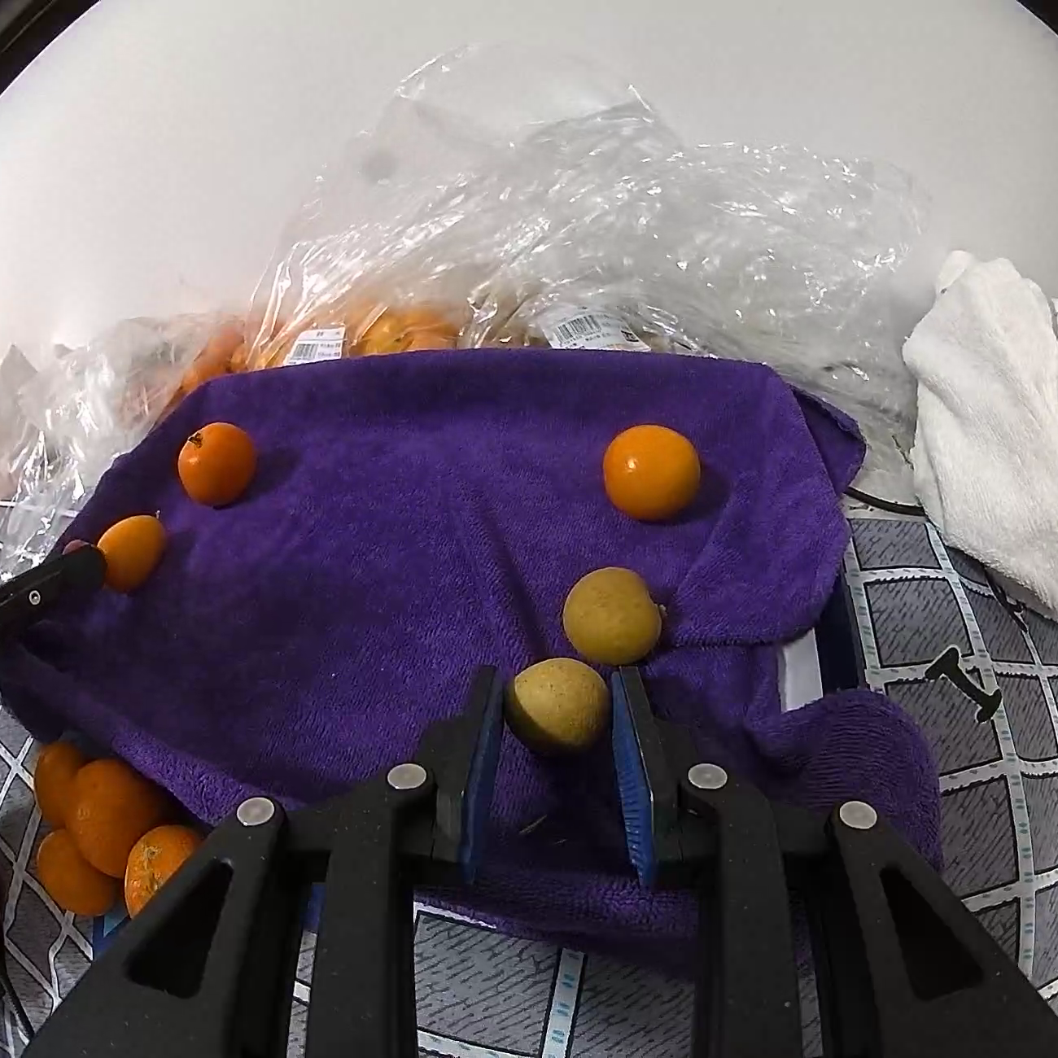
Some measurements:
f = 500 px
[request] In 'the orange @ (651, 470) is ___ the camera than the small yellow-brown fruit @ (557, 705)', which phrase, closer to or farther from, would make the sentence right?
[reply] farther from
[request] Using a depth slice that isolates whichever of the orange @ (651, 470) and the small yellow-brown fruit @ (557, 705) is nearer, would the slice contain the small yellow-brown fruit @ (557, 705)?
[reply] yes
